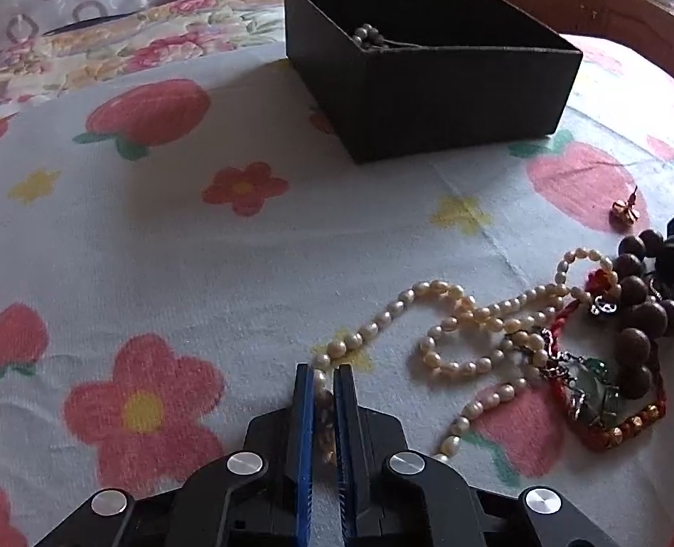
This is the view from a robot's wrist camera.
Input: Does the spot at 247,476 sit beyond the 5cm mark from the camera? Answer in JSON.
Output: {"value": true}
Input: Does the spot at 269,371 sit beyond the 6.2cm mark from the camera? Answer in JSON.
Output: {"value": true}
Input: Does the spot at 582,285 sit beyond the 20cm mark from the camera? Answer in JSON.
Output: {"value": false}
Input: Does the spot at 148,391 sit beyond the 9cm mark from the camera? Answer in JSON.
Output: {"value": true}
Input: Does the spot at 471,301 sit beyond the 20cm mark from the camera? Answer in JSON.
Output: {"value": false}
